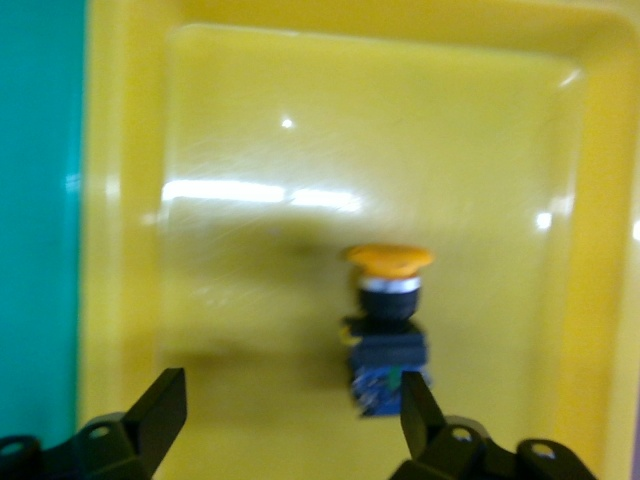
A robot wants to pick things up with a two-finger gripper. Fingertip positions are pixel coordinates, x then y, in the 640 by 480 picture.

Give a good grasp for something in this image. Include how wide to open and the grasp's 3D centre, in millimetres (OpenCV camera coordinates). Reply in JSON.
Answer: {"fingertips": [[320, 323], [433, 323]], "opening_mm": 59, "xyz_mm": [28, 42, 198]}

